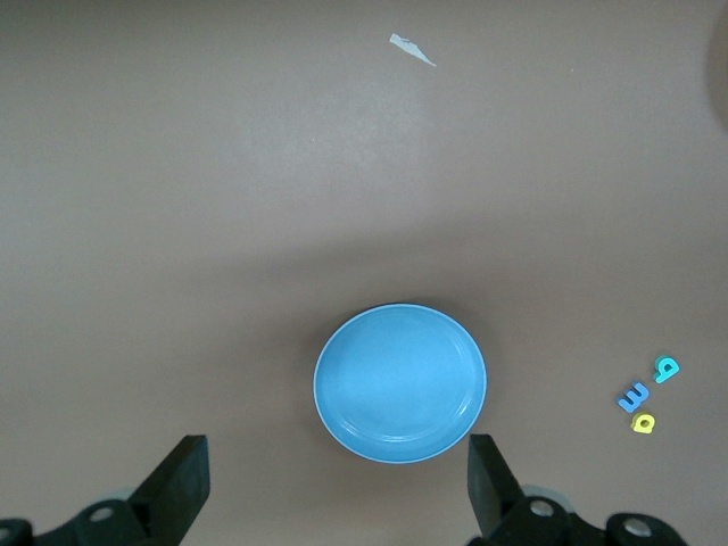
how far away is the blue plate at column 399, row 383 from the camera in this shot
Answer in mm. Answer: 523 millimeters from the camera.
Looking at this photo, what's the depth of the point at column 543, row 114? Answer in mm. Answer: It's about 469 millimeters away.
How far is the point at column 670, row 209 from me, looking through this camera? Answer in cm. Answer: Roughly 49.5 centimeters.
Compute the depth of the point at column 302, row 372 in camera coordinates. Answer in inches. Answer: 20.5 inches from the camera.
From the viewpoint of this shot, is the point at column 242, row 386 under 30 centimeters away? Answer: no
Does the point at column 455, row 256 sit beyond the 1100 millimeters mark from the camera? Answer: no
